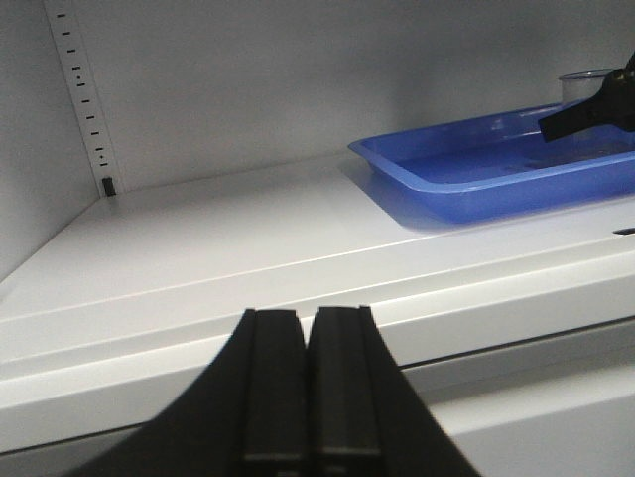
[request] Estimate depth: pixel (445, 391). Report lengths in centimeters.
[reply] 25.6 cm or so.
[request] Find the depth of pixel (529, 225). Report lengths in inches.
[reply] 12.2 in.
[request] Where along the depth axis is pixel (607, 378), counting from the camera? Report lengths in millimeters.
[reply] It's 265 mm away.
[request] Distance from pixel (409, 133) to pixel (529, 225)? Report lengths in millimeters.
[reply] Just about 254 mm.
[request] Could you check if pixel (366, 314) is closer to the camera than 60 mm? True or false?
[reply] false
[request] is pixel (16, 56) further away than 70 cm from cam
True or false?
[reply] false
